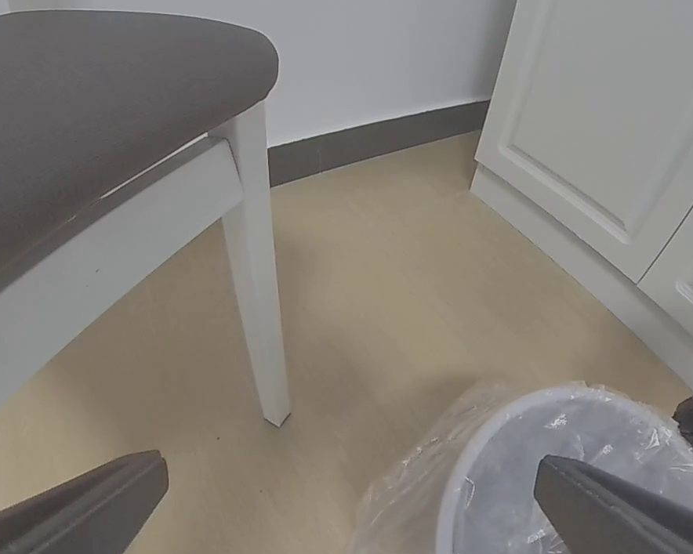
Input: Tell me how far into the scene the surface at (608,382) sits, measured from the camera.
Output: 22.0 in
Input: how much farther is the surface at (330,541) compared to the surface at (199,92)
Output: 10.2 in
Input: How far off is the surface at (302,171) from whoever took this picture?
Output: 33.1 in
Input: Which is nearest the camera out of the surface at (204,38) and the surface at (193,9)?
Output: The surface at (204,38)
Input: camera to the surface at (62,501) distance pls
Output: 2.5 in
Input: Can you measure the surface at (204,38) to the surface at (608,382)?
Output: 26.7 in
